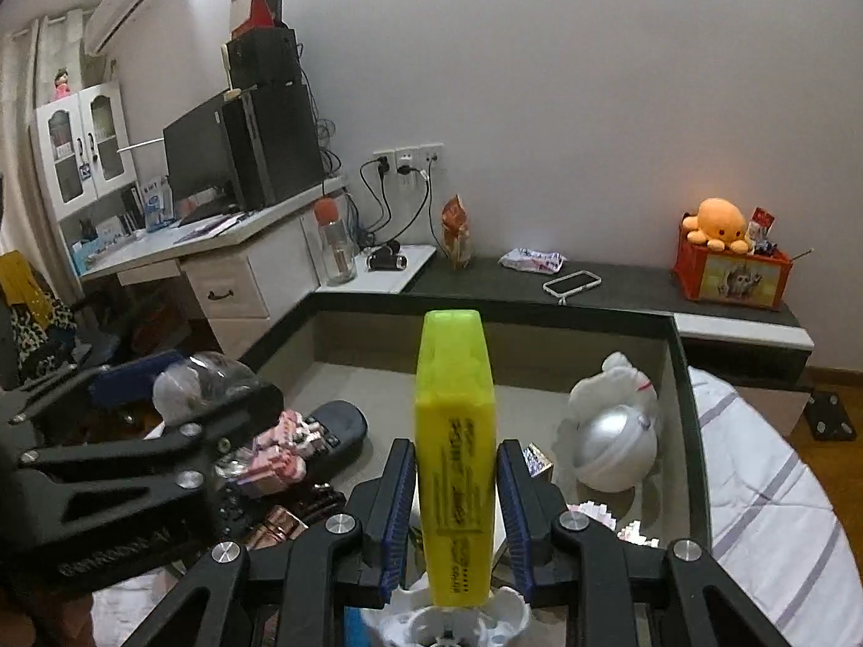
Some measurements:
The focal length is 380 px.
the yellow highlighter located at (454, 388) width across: 2.2cm
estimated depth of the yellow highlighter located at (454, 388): 10.6cm
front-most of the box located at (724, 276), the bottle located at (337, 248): the box
